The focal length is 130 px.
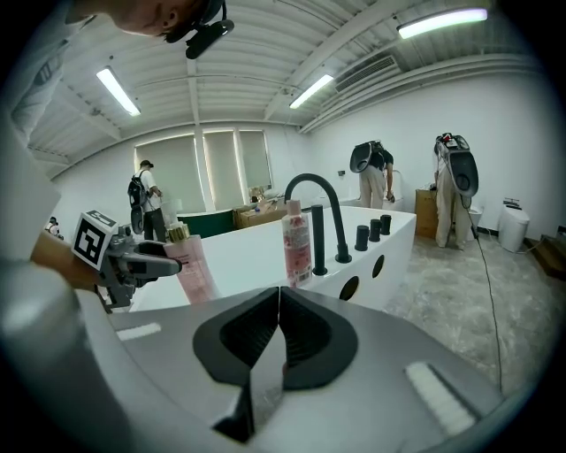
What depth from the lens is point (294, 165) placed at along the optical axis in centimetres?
349.4

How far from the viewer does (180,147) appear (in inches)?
91.54

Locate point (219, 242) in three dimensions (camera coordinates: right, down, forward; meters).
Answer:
(-0.348, 0.117, 0.701)

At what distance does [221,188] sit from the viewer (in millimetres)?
2932

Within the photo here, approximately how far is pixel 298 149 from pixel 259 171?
1.297m

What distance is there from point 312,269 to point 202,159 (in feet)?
10.633

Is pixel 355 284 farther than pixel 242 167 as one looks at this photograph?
No

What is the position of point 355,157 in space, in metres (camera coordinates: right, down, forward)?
(0.971, -0.853, 1.528)

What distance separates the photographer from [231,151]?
2.857 m

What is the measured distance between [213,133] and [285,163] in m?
1.927

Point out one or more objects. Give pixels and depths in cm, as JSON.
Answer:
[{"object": "black curved faucet", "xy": [338, 218], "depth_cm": 34.7}]

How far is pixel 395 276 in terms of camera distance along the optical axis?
0.592m

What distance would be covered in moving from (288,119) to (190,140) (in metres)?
2.418

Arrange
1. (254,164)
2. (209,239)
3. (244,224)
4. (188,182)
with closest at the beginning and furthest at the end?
(209,239) → (244,224) → (188,182) → (254,164)

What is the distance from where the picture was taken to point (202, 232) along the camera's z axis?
223.5 centimetres

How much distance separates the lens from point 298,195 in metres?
3.664

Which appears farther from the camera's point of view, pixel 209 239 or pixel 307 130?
pixel 307 130

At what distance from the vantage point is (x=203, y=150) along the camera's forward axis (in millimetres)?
2514
